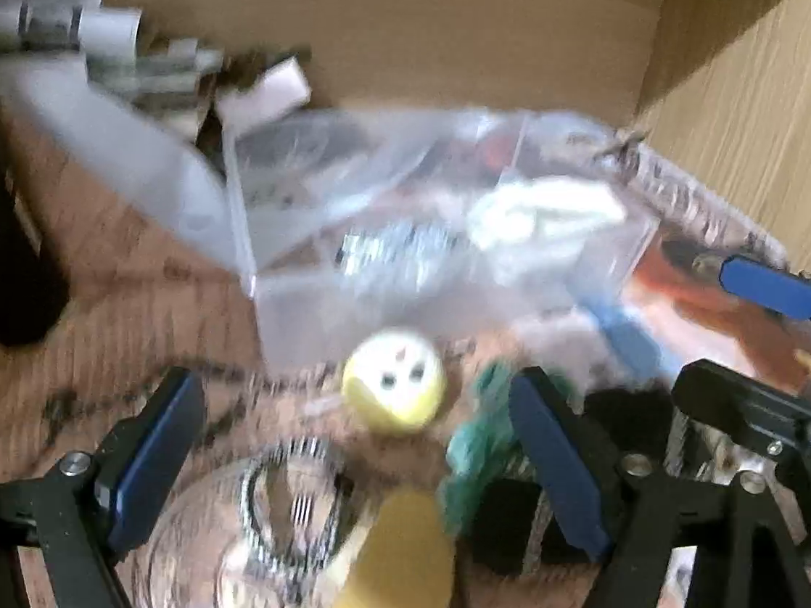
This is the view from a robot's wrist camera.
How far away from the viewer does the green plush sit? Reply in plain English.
It's about 6.0 inches away.
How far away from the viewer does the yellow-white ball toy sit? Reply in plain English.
It's about 7.6 inches away.
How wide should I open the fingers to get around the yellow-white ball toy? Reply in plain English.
Probably around 1.9 inches.
